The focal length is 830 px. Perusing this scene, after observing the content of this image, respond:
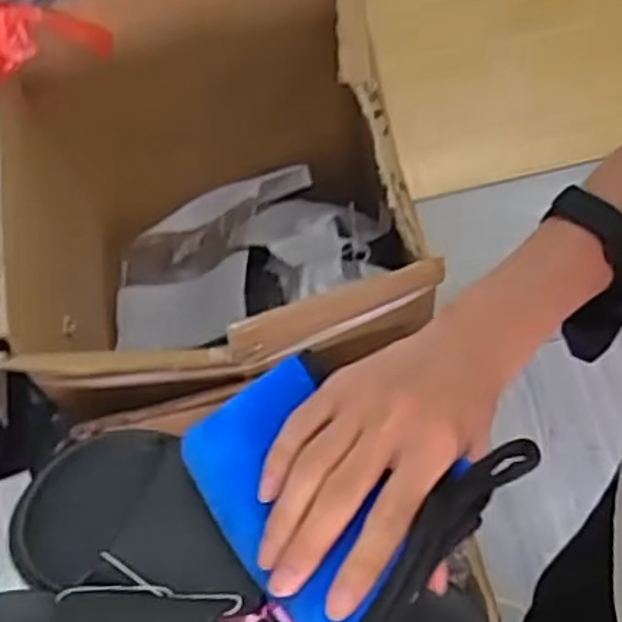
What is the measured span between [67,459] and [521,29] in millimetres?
1926

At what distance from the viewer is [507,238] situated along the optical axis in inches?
76.42

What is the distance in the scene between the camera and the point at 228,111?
127.1 cm

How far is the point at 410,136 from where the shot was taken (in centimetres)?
221.2

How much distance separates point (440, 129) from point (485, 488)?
193.6cm

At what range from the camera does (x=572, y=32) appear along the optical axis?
6.959 feet

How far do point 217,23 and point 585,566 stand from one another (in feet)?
2.674

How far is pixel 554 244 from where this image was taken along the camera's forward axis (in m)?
0.500

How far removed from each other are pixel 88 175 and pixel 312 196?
0.369 metres

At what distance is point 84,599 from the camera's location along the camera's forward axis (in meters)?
0.417

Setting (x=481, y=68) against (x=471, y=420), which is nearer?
(x=471, y=420)

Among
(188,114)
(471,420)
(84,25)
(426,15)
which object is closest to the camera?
(471,420)

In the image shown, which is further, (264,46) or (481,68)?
(481,68)

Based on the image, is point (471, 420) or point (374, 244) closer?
point (471, 420)

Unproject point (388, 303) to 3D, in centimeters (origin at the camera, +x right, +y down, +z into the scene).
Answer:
(8.7, -0.8, 92.7)

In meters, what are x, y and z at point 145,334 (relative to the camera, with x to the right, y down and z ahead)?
(-0.280, 0.039, 1.429)

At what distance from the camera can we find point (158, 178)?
135.1 cm

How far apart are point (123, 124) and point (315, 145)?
12.06 inches

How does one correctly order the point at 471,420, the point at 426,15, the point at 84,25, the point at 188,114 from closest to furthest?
the point at 471,420
the point at 84,25
the point at 188,114
the point at 426,15

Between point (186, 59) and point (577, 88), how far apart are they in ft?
4.591

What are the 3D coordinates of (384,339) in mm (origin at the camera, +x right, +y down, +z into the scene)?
(89, 35, 1000)

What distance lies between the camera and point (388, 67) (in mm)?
2100

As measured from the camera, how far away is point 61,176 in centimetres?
127.6
